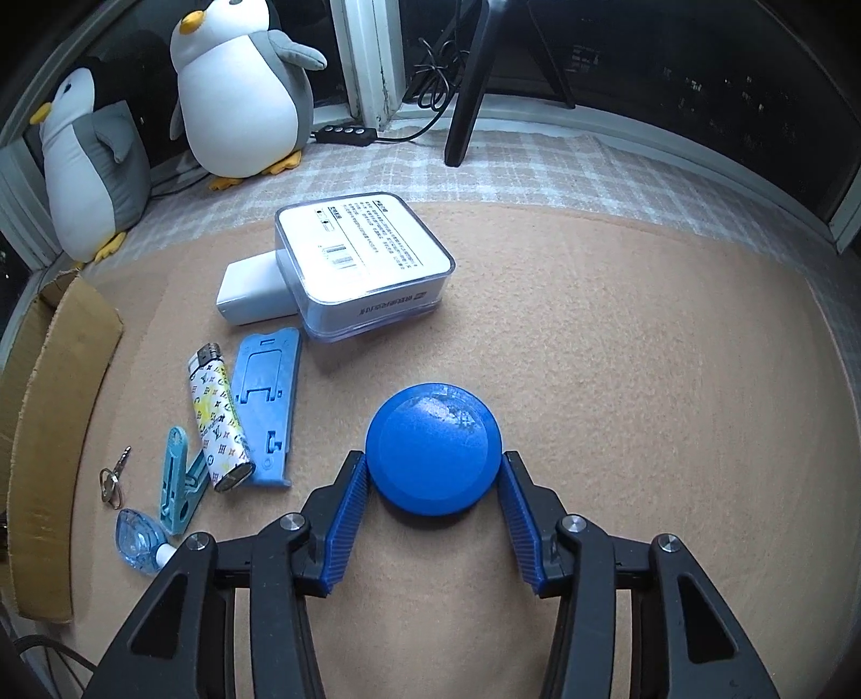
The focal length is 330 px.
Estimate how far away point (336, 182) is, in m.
0.22
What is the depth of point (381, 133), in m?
0.26
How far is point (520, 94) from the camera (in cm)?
26.1
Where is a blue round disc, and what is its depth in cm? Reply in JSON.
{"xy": [435, 442], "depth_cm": 11.2}
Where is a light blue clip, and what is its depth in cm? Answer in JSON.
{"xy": [183, 486], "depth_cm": 10.9}
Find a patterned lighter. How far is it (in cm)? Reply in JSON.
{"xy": [222, 437], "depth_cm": 11.5}
